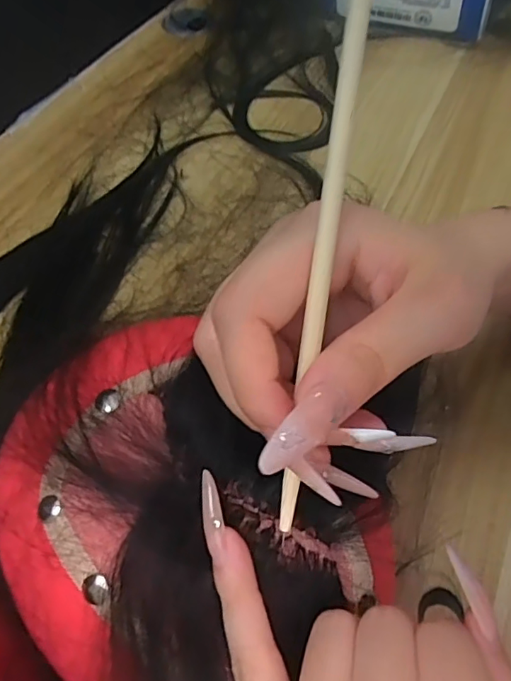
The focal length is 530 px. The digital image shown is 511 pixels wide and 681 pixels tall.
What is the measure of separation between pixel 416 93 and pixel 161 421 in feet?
1.533

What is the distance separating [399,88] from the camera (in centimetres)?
52.3

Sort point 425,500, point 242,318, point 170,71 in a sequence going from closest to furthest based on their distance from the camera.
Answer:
point 242,318
point 425,500
point 170,71

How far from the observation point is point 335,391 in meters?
0.145

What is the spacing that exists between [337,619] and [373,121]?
456mm

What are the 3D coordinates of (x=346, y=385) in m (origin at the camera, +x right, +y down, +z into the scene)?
(0.025, 0.013, 0.146)

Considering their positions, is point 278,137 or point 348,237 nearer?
point 348,237

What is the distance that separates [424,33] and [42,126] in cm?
40.3

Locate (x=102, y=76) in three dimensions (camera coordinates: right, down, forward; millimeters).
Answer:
(-155, -268, 555)

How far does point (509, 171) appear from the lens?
471mm

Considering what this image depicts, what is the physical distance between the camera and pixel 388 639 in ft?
0.490

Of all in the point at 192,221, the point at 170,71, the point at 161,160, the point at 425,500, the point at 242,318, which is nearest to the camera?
the point at 242,318

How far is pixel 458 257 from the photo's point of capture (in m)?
0.183

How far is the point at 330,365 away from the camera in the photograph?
0.149 meters

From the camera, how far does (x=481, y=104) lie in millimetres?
491

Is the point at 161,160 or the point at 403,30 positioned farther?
the point at 403,30

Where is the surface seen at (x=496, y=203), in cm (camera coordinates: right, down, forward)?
(21.5, -12.2, 46.2)

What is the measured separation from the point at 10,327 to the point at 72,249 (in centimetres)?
8.3

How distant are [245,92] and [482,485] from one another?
426 millimetres

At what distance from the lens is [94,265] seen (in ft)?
1.340

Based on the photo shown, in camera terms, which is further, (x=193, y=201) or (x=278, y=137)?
(x=278, y=137)

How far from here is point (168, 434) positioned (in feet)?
0.621

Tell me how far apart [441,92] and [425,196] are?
153 mm
